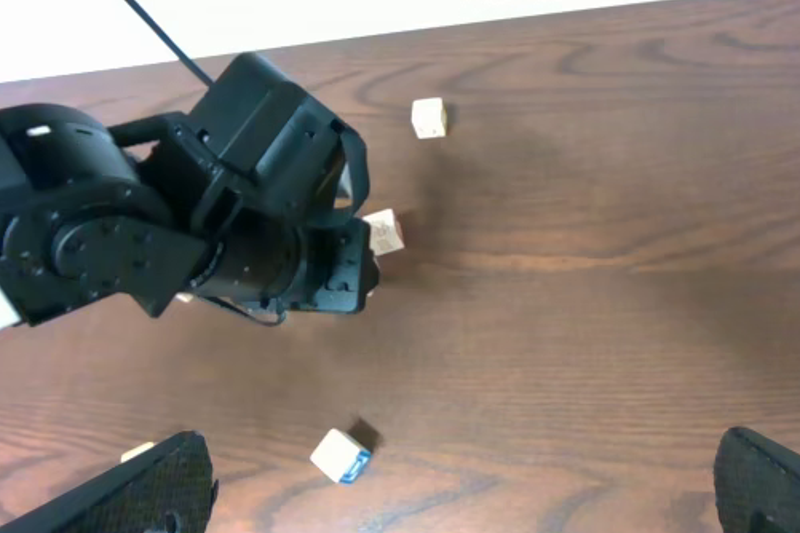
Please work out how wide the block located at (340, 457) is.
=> Approx. 4 cm.
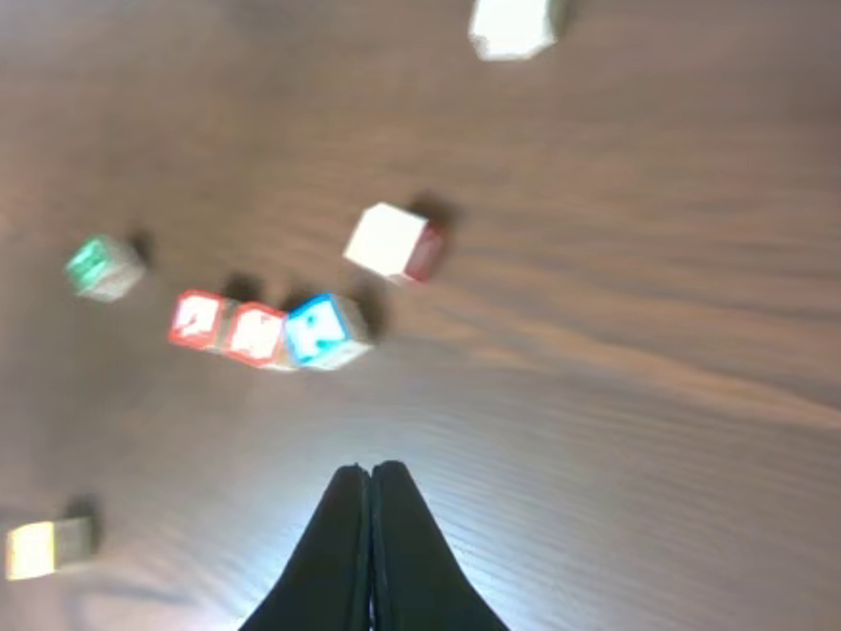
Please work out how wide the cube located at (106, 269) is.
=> Approx. 4 cm.
